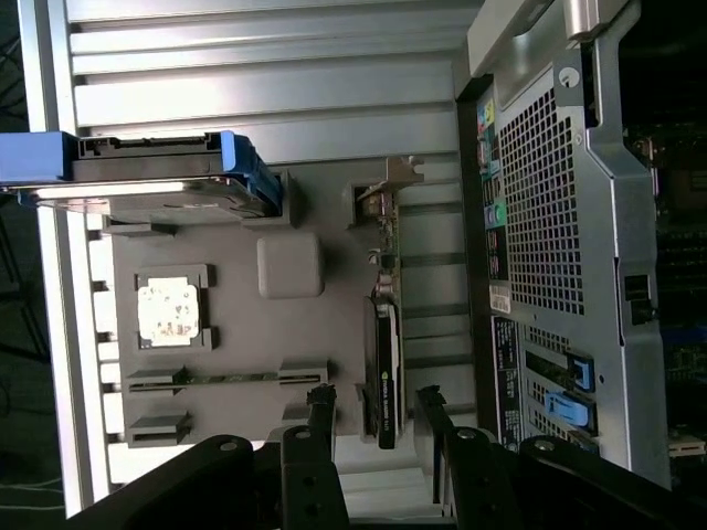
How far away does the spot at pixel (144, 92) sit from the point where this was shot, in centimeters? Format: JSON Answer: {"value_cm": 33.4}
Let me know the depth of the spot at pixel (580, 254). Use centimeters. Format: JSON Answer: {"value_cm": 19.6}
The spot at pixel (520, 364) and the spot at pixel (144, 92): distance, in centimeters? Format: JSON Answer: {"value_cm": 35.3}
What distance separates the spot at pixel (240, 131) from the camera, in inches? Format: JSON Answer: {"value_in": 13.2}
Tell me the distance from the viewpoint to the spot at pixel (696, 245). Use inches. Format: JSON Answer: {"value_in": 12.7}
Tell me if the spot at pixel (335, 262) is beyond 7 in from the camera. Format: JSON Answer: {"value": true}
